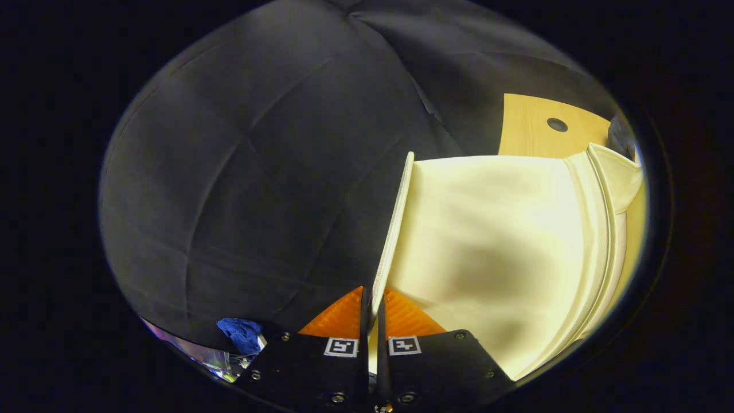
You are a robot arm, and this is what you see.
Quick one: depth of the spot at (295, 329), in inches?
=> 21.5 inches.
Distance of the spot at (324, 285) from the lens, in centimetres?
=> 57.4 centimetres.
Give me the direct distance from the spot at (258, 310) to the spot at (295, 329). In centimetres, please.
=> 21.6 centimetres.
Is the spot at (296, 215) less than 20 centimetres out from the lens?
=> No.
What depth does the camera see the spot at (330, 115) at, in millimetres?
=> 389 millimetres.
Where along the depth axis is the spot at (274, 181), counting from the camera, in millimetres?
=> 368 millimetres.
